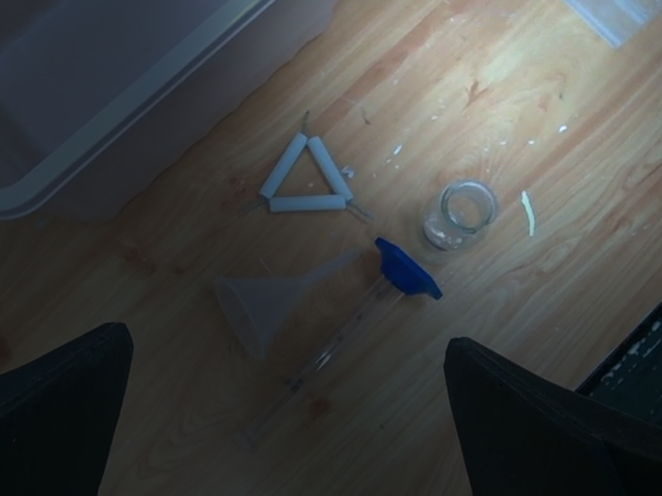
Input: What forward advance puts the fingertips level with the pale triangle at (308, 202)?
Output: 8.3in
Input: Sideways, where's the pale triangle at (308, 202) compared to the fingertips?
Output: right 0.4in
